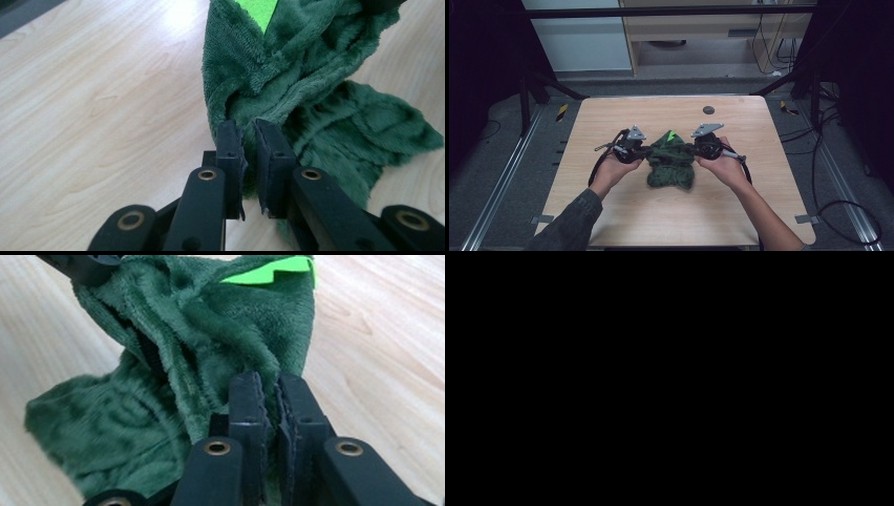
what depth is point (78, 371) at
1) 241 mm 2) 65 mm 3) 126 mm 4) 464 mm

1

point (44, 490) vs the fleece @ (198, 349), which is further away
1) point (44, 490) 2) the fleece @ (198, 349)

1

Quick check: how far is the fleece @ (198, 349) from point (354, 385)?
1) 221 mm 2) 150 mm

2

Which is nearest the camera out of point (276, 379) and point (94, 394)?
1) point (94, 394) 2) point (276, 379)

2

